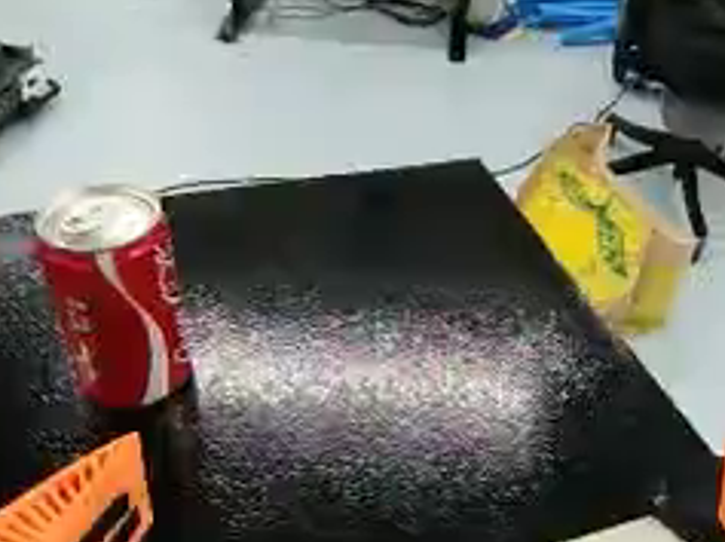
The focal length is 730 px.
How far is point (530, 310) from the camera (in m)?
0.46
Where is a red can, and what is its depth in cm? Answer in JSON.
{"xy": [102, 237], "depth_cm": 32.2}
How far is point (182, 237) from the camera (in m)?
0.49
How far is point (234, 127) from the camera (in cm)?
222.9
